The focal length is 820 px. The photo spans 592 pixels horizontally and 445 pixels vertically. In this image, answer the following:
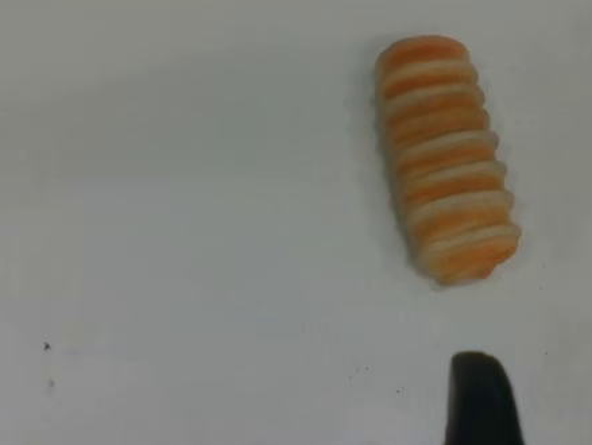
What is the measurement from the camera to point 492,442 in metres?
0.098

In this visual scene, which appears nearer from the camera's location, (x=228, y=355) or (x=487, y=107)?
(x=228, y=355)

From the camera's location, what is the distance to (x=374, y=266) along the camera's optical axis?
0.474 m

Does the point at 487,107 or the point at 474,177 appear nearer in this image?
the point at 474,177

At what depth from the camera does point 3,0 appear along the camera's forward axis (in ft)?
1.712

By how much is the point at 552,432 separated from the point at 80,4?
1.236ft

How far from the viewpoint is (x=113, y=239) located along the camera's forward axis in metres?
0.478

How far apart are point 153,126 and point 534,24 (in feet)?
0.817

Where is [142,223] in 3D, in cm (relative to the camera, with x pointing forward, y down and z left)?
(48.1, 0.0, 8.8)

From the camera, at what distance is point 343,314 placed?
0.465m

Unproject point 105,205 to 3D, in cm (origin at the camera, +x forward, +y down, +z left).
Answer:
(48.3, -1.0, 10.8)

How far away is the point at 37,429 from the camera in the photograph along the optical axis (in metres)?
0.445

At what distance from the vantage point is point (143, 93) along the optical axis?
0.505 meters

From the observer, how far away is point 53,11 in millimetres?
520

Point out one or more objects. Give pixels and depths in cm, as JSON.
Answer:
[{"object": "bread", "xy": [447, 158], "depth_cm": 45.5}]

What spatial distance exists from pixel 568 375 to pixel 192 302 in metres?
0.215

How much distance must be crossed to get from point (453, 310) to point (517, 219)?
0.227 feet
